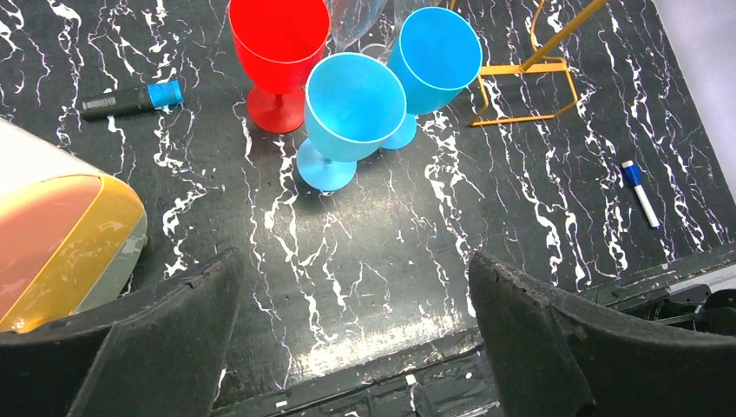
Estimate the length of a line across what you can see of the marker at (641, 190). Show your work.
Actual size ~ 11.1 cm
Edges: (626, 161), (659, 226)
Apparent size = sqrt((659 - 626)**2 + (226 - 161)**2) = 73 px
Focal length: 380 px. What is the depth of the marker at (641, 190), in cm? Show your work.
Distance = focal length * actual size / apparent size = 380 * 11.1 / 73 = 57.8 cm
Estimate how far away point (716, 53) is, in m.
0.638
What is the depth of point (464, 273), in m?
0.482
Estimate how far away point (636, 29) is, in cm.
65.1
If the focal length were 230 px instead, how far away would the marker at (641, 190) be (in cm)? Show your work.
Distance = focal length * actual size / apparent size = 230 * 11.1 / 73 = 35.0 cm
